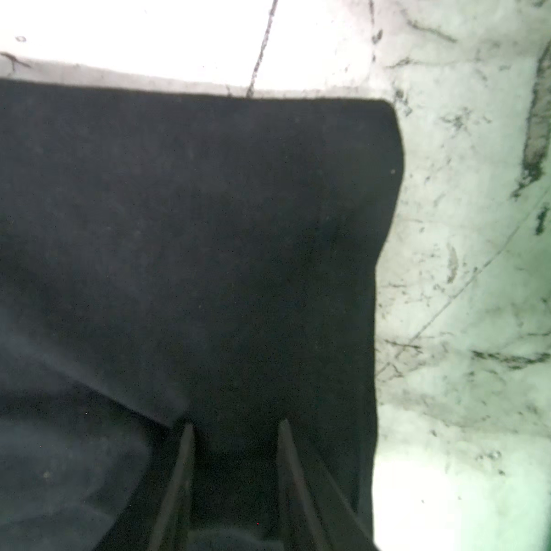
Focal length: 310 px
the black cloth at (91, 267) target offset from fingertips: 4 cm left; 5 cm up; 2 cm forward
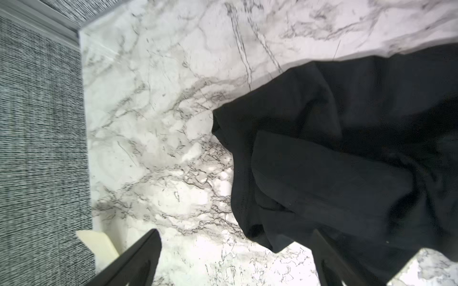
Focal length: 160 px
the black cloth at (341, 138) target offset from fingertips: 12 cm right; 1 cm up; 10 cm forward
